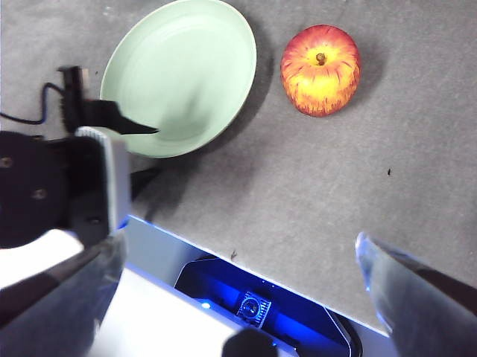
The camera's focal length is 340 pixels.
How big is the gap between the gripper tips and the plate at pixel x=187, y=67? In inches, please. Number only.
13.0

gripper pushed 5 inches where it points... still short of the apple? Yes or no?
yes

You're looking through the wrist camera. How would you move to aim straight at the apple? In inches, please.
right 2.5 / up 2.1

